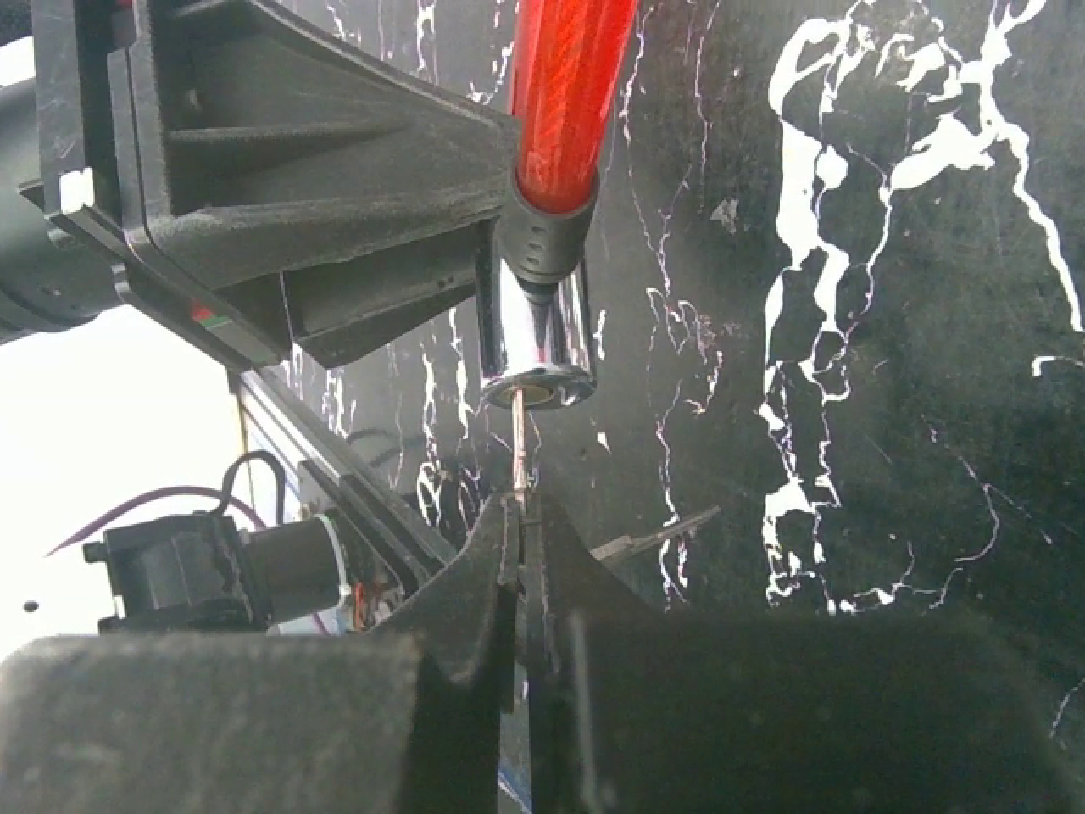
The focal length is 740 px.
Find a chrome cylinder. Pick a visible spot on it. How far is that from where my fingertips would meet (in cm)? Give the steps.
Where the fingertips would meet: at (527, 508), depth ≈ 14.9 cm
Chrome cylinder: at (538, 360), depth ≈ 14.8 cm
Forward = object depth - fingertip depth = 14.8 - 14.9 = -0.1 cm
Right of the fingertips ≈ 0.2 cm
Down from the fingertips ≈ -3.0 cm
Straight-line distance = sqrt(forward^2 + right^2 + down^2) = sqrt((-0.1)^2 + 0.2^2 + (-3.0)^2) = 3.0 cm
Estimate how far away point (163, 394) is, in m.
0.71
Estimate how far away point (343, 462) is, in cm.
49.0
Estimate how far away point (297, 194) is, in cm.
15.5
